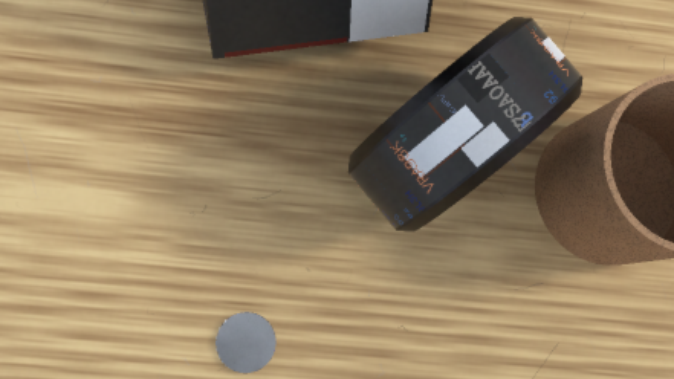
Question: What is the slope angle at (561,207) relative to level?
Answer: 90 deg

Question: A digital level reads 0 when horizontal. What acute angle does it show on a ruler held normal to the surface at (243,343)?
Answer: 90 deg

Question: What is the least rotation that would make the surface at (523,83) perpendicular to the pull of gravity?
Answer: 13 deg

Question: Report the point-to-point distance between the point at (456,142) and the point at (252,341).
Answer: 4.6 inches

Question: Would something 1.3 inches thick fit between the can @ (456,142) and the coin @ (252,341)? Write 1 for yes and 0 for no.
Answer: 1

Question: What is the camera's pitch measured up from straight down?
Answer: 11 deg

